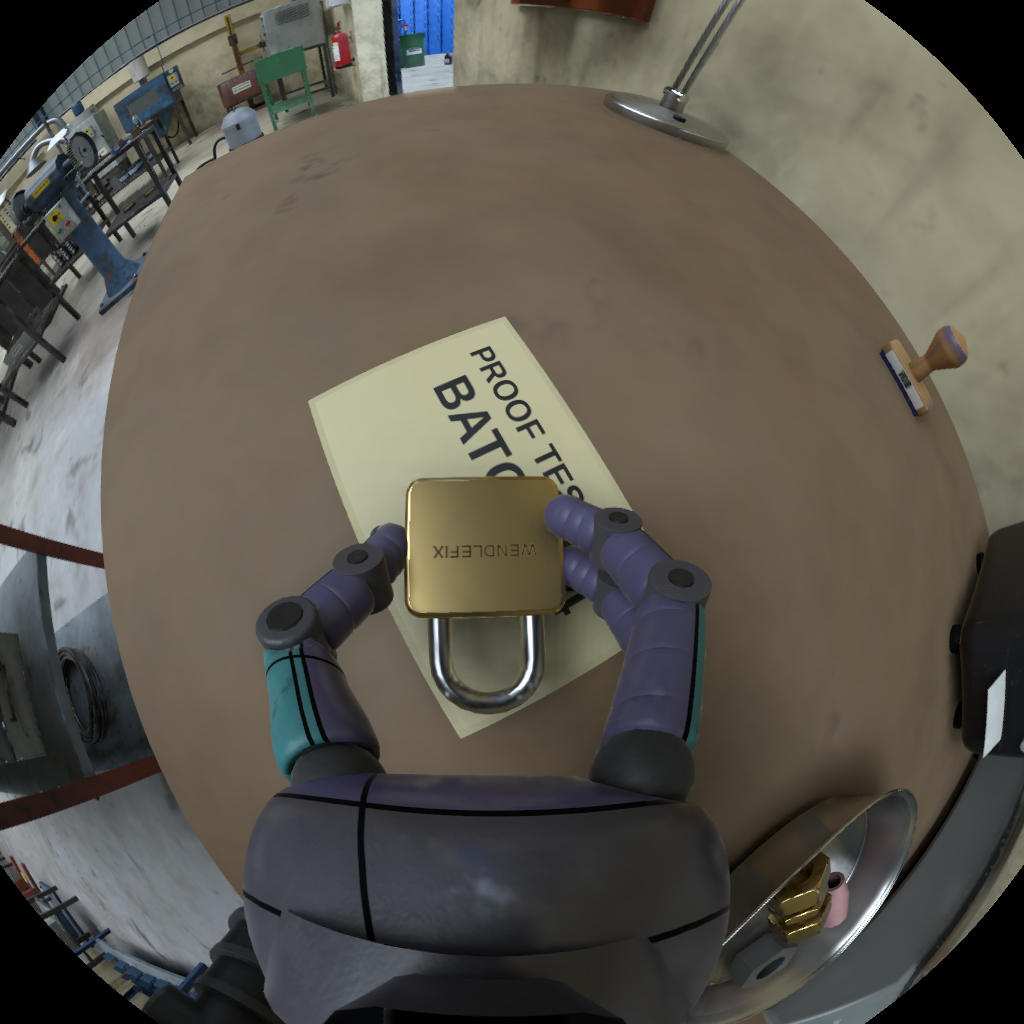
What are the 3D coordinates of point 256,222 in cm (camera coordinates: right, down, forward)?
(-17.1, -19.3, 15.5)

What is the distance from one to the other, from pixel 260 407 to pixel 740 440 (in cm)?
19.7

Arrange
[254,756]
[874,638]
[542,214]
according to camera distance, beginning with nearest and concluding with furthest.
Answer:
[254,756] → [874,638] → [542,214]

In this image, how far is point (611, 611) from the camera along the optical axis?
0.08 m

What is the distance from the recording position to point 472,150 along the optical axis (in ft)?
0.61

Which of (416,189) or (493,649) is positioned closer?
(493,649)

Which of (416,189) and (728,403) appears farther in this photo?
(416,189)

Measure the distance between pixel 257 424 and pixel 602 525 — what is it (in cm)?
13.2

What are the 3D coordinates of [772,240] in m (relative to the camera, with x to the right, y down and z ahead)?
(0.208, -0.216, 0.191)

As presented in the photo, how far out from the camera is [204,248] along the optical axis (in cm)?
14.8

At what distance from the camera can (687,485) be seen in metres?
0.13

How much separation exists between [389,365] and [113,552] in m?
0.16

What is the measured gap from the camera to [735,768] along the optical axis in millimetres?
102

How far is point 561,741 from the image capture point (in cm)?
10.3

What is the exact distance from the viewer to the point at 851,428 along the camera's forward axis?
147 mm

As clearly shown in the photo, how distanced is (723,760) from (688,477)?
0.360 ft

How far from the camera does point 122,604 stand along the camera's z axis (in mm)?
96

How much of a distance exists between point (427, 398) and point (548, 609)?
0.08 metres

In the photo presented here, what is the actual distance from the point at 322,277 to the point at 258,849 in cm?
20.3

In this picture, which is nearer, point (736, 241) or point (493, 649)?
point (493, 649)

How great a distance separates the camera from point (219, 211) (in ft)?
0.53

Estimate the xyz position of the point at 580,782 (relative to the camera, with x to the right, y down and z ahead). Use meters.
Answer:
(0.007, 0.028, 0.031)

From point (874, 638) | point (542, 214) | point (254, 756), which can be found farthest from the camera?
point (542, 214)
